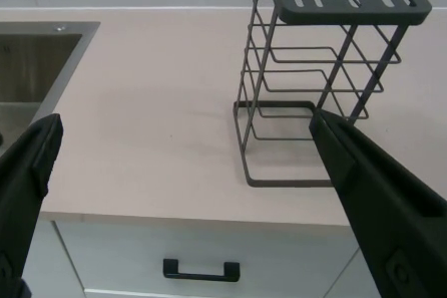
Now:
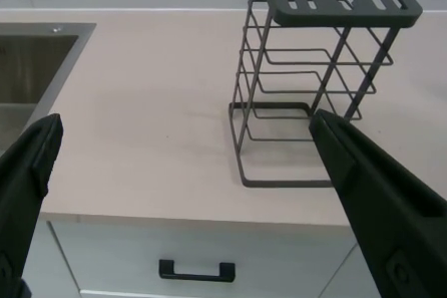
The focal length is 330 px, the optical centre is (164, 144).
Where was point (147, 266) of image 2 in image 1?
[151, 265]
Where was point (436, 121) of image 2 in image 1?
[444, 120]
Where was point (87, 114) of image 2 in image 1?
[91, 113]
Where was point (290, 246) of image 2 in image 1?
[295, 246]
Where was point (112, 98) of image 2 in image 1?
[116, 97]
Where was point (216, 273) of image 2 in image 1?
[221, 273]
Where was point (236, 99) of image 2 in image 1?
[240, 98]
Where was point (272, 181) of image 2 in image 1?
[277, 180]
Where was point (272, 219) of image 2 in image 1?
[277, 219]
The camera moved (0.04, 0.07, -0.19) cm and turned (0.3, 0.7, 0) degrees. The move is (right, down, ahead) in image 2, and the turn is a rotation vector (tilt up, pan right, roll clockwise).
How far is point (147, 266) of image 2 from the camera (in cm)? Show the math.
In image 1: (151, 265)
Lens distortion: small
Without the rotation = (151, 265) rotated by (-0.3, -0.7, 0) degrees = (147, 267)
Parallax in y = 267 - 266 = 1 px, too small to triangulate
Depth by eye ~ 43.4 cm
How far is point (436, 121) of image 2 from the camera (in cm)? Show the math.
In image 1: (444, 120)
Lens distortion: small
Without the rotation = (444, 120) rotated by (-0.3, -0.7, 0) degrees = (437, 122)
Parallax in x = 437 - 436 = 1 px, too small to triangulate
Depth by eye ~ 44.5 cm
